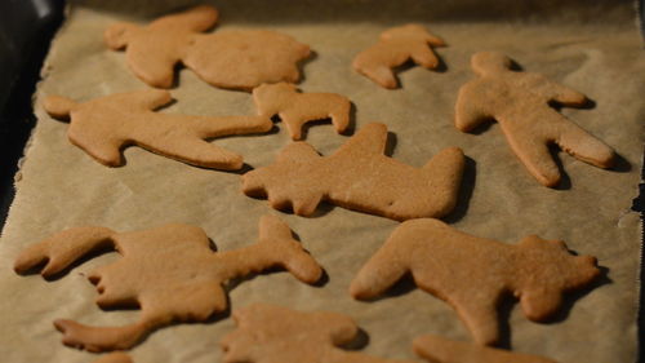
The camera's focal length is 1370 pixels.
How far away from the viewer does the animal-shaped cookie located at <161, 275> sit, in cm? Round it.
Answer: 68
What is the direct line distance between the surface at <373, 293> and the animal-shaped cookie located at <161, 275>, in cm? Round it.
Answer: 10
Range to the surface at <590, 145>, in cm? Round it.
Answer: 76
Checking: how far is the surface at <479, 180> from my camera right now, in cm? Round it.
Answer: 75
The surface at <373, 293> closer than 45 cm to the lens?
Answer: no
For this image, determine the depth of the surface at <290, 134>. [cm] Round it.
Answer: 78
